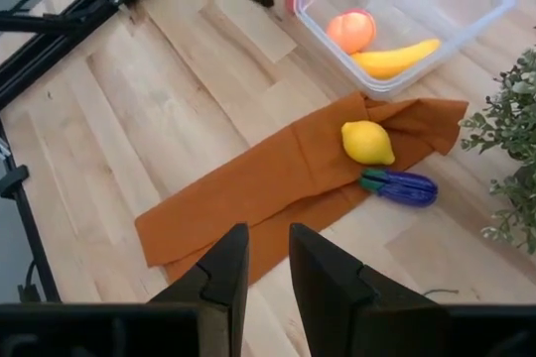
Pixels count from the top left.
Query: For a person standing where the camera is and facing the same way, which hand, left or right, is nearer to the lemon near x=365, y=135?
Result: Right.
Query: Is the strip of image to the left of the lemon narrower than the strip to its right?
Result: No.
